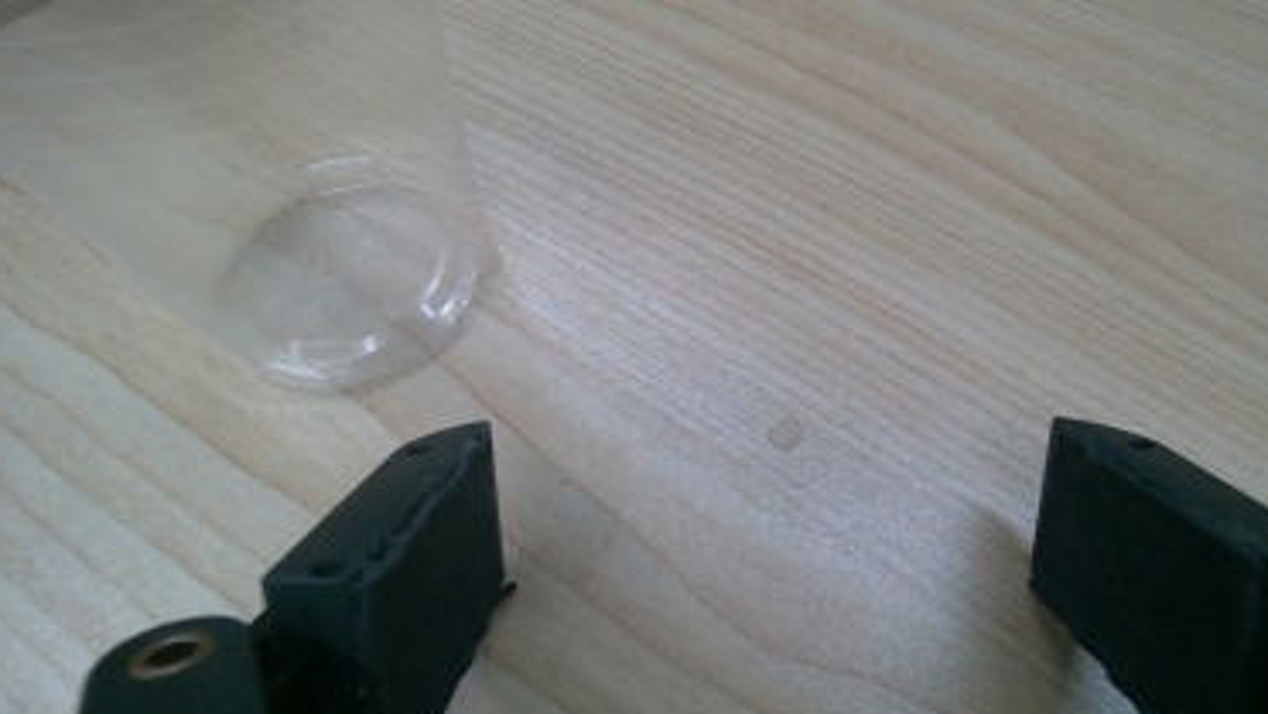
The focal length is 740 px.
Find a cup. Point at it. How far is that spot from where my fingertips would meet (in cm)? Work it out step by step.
Where the fingertips would meet: pixel (761, 467), depth: about 11.2 cm
Cup: pixel (227, 131), depth: about 14.6 cm
Ahead = object depth - fingertip depth = 14.6 - 11.2 = 3.4 cm
Right of the fingertips: about -10.3 cm
Down from the fingertips: about -6.4 cm
Total distance = sqrt(ahead^2 + right^2 + down^2) = sqrt(3.4^2 + (-10.3)^2 + (-6.4)^2) = 12.6 cm
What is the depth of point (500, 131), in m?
0.15
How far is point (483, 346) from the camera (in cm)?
12.0
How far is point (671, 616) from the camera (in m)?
0.10
